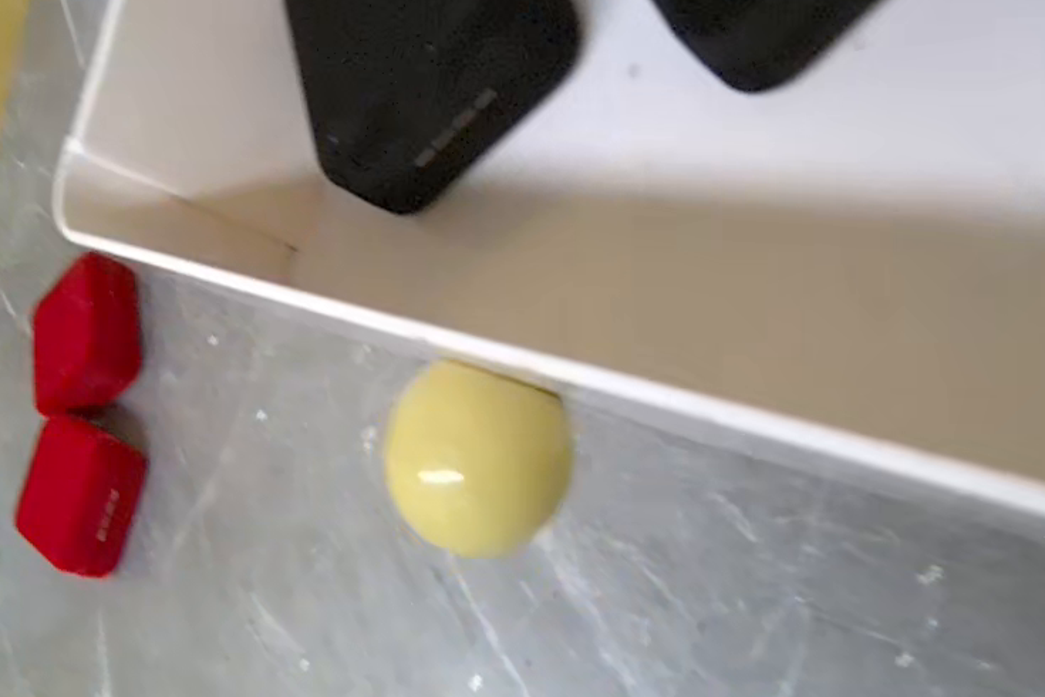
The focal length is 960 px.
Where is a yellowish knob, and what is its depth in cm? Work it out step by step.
Location: (475, 458)
Edge pixels: (384, 433), (566, 494)
Size in pixels = sqrt((566 - 384)**2 + (494 - 433)**2) = 192 px
True size ~ 2.8 cm
Depth = focal length * true size / size in pixels = 960 * 2.8 / 192 = 14.0 cm
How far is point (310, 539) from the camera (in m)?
0.316
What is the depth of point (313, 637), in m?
0.308
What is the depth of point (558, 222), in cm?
17.4
